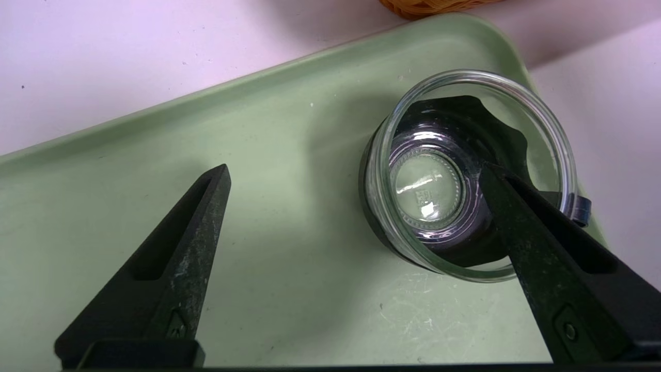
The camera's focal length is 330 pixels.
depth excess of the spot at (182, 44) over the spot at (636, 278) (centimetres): 8.8
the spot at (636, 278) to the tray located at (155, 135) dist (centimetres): 17.1
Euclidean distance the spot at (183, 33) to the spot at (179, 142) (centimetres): 5.5
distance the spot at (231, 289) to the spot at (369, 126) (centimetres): 9.9
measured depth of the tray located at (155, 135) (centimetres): 15.1
